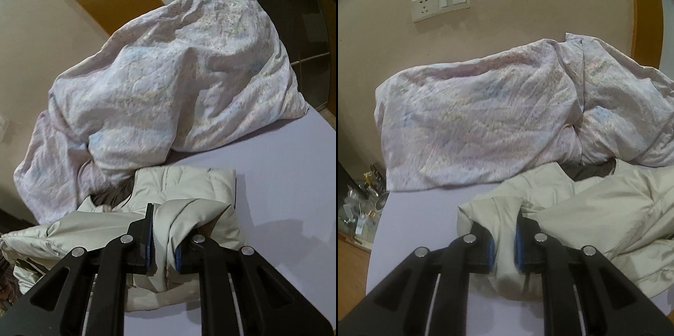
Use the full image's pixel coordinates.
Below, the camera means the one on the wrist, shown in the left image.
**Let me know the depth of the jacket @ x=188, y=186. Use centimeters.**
31.4 centimeters

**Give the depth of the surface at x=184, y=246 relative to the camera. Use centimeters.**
7.9 centimeters

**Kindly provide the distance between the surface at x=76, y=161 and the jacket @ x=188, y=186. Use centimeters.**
37.9 centimeters

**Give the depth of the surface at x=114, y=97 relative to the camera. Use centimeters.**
31.3 centimeters

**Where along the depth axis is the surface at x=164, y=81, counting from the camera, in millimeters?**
281 millimeters

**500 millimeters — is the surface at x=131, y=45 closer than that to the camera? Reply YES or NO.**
YES

